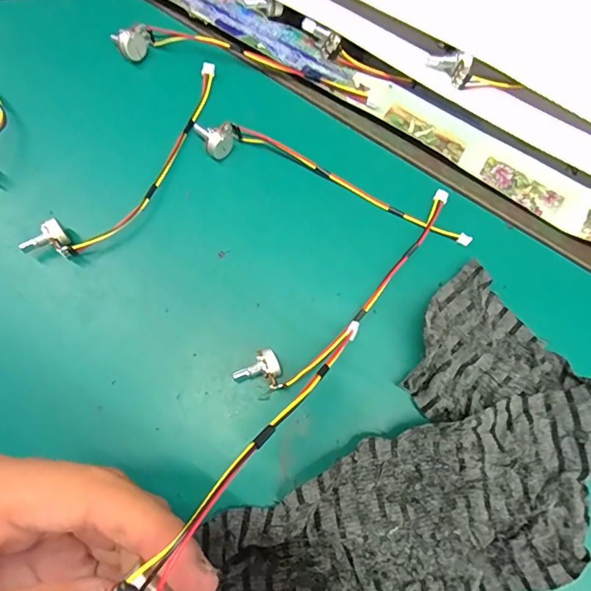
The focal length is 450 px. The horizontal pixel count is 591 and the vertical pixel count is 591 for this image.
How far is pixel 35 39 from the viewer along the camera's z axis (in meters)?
0.302

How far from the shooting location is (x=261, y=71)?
0.961ft

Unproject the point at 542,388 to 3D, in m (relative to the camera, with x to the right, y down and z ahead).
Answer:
(0.134, 0.050, 0.246)

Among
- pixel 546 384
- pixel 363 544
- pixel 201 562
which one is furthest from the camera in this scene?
pixel 546 384

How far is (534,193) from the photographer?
27.7 cm

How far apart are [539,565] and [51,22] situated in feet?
1.399

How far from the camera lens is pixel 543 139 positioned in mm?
287

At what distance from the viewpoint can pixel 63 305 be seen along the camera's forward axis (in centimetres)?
25.5

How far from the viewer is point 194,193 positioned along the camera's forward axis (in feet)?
0.909

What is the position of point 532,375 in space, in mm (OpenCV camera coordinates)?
(129, 43, 249)

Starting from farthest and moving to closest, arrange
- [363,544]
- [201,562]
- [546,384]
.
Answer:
1. [546,384]
2. [363,544]
3. [201,562]

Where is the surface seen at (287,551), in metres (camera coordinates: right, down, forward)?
(-0.004, 0.126, 0.225)

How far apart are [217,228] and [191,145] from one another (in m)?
0.057

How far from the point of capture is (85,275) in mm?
261

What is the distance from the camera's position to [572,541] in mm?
216

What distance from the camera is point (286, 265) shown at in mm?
266

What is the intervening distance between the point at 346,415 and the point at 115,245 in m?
0.166

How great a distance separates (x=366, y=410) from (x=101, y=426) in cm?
14.2

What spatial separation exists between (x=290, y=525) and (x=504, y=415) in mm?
122

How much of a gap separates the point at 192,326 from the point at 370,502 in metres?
0.132

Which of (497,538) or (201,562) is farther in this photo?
(497,538)

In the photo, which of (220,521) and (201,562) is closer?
(201,562)

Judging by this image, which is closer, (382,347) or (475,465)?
(475,465)
